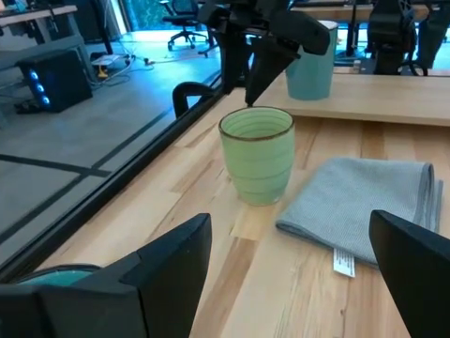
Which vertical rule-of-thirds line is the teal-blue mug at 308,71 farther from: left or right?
left
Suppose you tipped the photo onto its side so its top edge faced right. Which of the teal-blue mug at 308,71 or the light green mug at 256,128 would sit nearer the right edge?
the teal-blue mug
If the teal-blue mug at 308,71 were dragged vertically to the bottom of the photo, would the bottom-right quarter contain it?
yes
